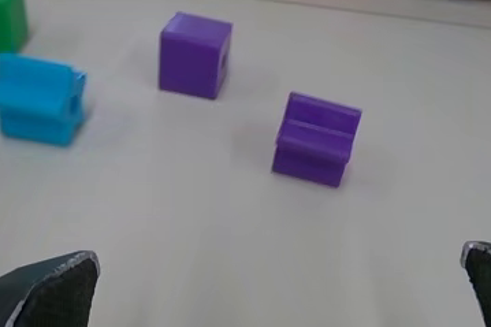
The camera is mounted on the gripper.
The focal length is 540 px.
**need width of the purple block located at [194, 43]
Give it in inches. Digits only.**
1.2

